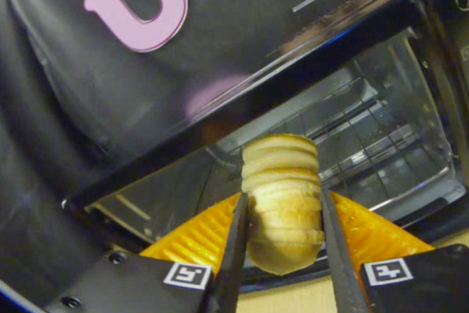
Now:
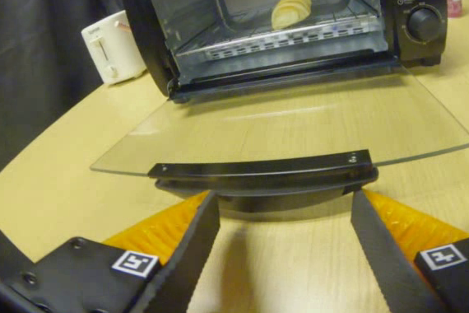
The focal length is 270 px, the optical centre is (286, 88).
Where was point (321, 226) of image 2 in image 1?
out of view
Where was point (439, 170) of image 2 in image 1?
out of view
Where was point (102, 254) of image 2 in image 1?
on the gripper
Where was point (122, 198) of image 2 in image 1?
out of view
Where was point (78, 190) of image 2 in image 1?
out of view
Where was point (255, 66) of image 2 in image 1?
hidden
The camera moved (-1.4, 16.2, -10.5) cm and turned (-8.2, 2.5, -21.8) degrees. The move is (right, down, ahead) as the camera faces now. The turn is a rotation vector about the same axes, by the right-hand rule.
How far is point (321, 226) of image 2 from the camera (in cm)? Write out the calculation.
In image 1: out of view, so can't triangulate
Depth by eye ≈ 15.0 cm
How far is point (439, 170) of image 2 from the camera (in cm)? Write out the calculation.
In image 1: out of view, so can't triangulate
Depth by eye ≈ 16.7 cm
